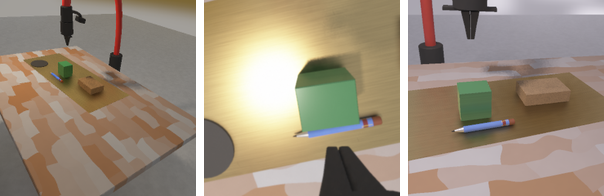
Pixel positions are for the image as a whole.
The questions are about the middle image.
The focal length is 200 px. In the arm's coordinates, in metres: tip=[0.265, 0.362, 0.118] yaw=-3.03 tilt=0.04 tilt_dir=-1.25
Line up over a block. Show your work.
Block: pixel (326, 99)
Going straight down, the gripper lands at: (325, 96)
Offset right in the image ≈ 0.002 m
Offset up in the image ≈ -0.004 m
Image right, in the arm's axes = (cos(yaw), sin(yaw)) = (cos(-3.03), sin(-3.03)) = (-0.994, -0.111)
Image up, in the arm's axes = (-sin(yaw), cos(yaw)) = (0.111, -0.994)
Move = offset right × image right + offset up × image up = 0.002 × (-0.994, -0.111) + (-0.004) × (0.111, -0.994) = (-0.002, 0.004) m
New position = tip + move = (0.265, 0.362) + (-0.002, 0.004) = (0.263, 0.366) m
Length of the move = √((-0.002)² + 0.004²) = 0.004 m
Lined up to begin with (within 0.02 m)? 0.004 < 0.02, so yes
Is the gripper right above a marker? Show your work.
Marker: pixel (363, 124)
Going straight down, the gripper lands at: (325, 96)
Offset right in the image ≈ 0.059 m
Offset up in the image ≈ -0.063 m
Image right, in the arm's axes = (cos(yaw), sin(yaw)) = (cos(-3.03), sin(-3.03)) = (-0.994, -0.111)
Image up, in the arm's axes = (-sin(yaw), cos(yaw)) = (0.111, -0.994)
Move = offset right × image right + offset up × image up = 0.059 × (-0.994, -0.111) + (-0.063) × (0.111, -0.994) = (-0.066, 0.056) m
New position = tip + move = (0.265, 0.362) + (-0.066, 0.056) = (0.199, 0.418) m
Length of the move = √((-0.066)² + 0.056²) = 0.087 m
Lined up (within 0.02 m)? 0.087 ≥ 0.02, so no
